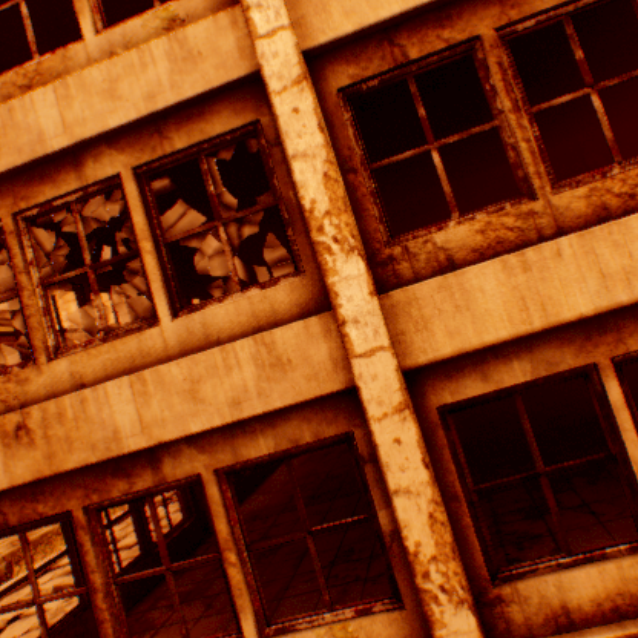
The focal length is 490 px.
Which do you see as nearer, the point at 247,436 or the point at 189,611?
the point at 247,436

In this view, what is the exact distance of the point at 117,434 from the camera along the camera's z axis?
480cm

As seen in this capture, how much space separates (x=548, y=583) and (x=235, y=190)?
264 inches

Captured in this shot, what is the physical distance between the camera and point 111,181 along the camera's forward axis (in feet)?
16.4

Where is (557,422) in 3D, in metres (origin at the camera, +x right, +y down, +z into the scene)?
(4.79, 2.05, 9.61)

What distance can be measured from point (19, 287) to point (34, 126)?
5.31 ft

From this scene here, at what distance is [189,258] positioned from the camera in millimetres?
11469

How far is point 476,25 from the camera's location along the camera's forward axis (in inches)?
162

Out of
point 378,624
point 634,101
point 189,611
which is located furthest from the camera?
point 634,101

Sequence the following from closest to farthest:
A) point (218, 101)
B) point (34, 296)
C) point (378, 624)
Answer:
1. point (378, 624)
2. point (218, 101)
3. point (34, 296)

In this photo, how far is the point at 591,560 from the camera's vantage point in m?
4.02

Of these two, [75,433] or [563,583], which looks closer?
[563,583]

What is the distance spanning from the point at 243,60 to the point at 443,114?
152 inches

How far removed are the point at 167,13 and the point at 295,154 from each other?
2073 mm

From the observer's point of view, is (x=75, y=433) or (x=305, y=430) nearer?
(x=305, y=430)

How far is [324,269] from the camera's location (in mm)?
4254

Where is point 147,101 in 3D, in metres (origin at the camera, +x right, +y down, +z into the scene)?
(-1.62, -2.09, 4.72)

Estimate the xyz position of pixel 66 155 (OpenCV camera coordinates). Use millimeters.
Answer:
(-2522, -1662, 5060)

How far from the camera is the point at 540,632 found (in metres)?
4.07

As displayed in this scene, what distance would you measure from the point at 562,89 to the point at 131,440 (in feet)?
26.2

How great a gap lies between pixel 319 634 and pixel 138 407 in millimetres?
2590

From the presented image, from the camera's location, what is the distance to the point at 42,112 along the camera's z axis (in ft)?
16.3

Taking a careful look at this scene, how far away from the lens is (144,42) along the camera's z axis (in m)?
4.86
